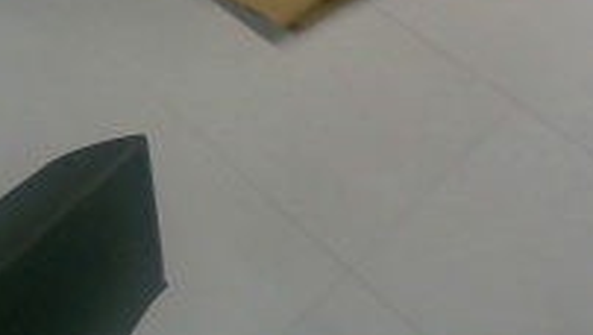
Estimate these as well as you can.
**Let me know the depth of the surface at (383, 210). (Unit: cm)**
Estimated at 22.1 cm.

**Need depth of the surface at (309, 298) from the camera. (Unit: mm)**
I'd estimate 210 mm.

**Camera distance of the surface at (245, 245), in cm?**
Roughly 22.1 cm.

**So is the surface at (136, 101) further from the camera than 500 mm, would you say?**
no

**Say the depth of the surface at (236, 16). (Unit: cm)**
I'd say 27.5 cm.

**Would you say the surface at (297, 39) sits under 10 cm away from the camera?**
no

